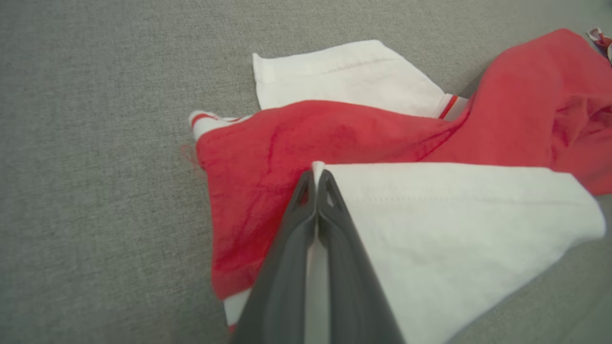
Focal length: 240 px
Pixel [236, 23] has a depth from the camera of 0.160 m.
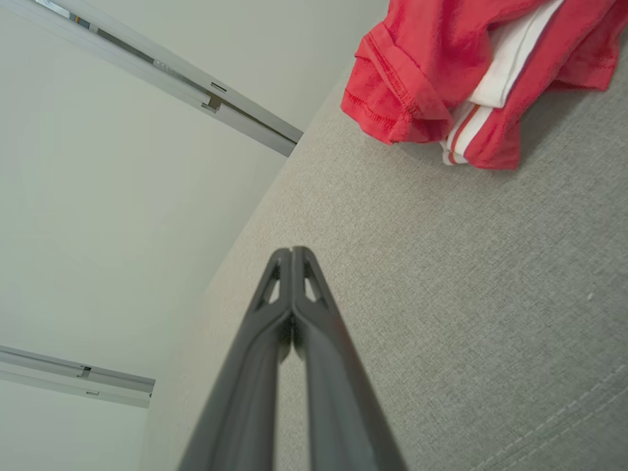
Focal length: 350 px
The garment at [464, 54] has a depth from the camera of 0.202 m.
